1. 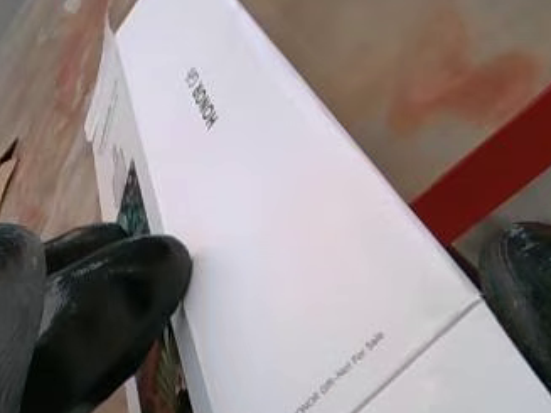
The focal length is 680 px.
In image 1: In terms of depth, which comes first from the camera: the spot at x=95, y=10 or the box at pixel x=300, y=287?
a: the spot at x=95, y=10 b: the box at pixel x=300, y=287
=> b
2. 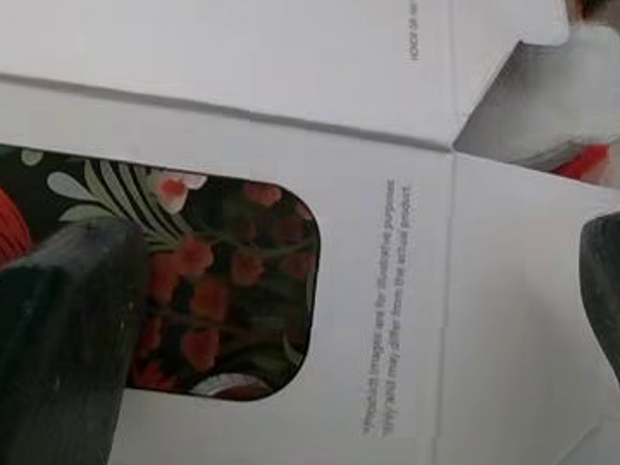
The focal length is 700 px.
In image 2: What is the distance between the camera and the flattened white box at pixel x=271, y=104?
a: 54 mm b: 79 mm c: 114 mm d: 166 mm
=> c
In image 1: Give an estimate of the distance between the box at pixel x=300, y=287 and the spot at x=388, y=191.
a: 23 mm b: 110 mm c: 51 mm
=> a
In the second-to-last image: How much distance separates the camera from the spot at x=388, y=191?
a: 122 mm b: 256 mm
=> a
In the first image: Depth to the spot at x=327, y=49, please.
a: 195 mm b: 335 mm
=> a
